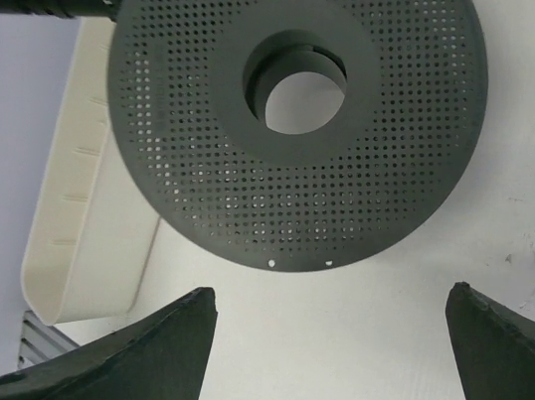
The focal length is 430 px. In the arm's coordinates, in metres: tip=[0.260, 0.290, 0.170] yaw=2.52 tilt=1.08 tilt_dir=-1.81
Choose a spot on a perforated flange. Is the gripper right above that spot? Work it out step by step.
Perforated flange: pixel (288, 202)
Where the gripper would land: (465, 280)
Offset right in the image ~ -0.052 m
Offset up in the image ~ 0.040 m
Image right, in the arm's axes = (cos(yaw), sin(yaw)) = (cos(2.52), sin(2.52)) = (-0.813, 0.582)
Image up, in the arm's axes = (-sin(yaw), cos(yaw)) = (-0.582, -0.813)
Move = offset right * image right + offset up * image up = -0.052 * (-0.813, 0.582) + 0.040 * (-0.582, -0.813) = (0.019, -0.063) m
Target = tip + move = (0.260, 0.290) + (0.019, -0.063) = (0.279, 0.227) m
Distance to move = sqrt(0.019**2 + (-0.063)**2) = 0.066 m
Lined up (within 0.02 m)? 0.066 >= 0.02, so no
